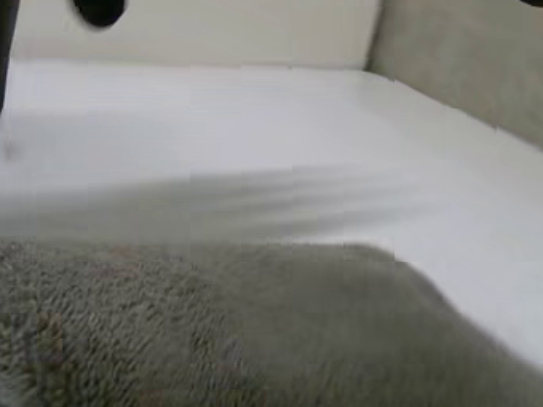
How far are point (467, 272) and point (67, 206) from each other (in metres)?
0.256

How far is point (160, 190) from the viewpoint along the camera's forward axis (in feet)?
1.422

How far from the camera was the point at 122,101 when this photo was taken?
1.942 feet

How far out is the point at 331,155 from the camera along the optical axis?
0.559 m

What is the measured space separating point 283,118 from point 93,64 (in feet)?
0.758

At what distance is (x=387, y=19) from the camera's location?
914mm

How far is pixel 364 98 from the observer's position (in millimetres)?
780

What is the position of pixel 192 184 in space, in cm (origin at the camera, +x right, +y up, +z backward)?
(-5.6, 1.5, -45.4)

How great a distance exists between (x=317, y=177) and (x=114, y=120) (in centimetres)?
18.3

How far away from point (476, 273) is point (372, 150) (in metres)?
0.211

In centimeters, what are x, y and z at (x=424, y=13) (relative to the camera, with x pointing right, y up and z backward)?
(21.5, 26.7, -85.6)

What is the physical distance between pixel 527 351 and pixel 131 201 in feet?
0.822

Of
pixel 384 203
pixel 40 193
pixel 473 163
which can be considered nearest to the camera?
pixel 40 193

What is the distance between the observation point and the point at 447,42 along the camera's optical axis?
828 mm

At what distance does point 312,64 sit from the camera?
884 mm

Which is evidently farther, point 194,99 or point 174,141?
point 194,99

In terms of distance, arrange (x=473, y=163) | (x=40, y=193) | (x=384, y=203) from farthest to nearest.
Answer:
(x=473, y=163)
(x=384, y=203)
(x=40, y=193)

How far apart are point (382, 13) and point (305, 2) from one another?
14.7 cm

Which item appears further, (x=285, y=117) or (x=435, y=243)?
(x=285, y=117)

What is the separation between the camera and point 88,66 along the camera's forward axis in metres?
0.685

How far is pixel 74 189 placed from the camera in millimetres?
413

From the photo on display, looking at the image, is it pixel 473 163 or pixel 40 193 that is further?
pixel 473 163

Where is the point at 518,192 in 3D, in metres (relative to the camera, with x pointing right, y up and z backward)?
(0.225, 0.011, -0.571)
